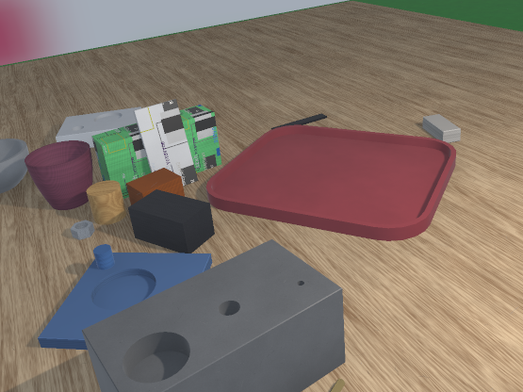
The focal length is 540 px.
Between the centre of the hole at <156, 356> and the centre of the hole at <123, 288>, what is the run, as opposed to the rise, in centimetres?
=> about 14.7 centimetres
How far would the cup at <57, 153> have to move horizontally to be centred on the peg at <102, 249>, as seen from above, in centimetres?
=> about 16.9 centimetres
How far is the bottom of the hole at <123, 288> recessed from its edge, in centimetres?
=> about 0.7 centimetres
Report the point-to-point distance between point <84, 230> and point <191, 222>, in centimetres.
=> about 12.3 centimetres
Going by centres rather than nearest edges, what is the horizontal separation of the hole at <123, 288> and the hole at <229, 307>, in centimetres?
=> about 14.0 centimetres
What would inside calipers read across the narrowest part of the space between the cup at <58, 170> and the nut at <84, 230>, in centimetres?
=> about 4.8 centimetres
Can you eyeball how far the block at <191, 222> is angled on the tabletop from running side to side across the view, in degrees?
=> about 33°
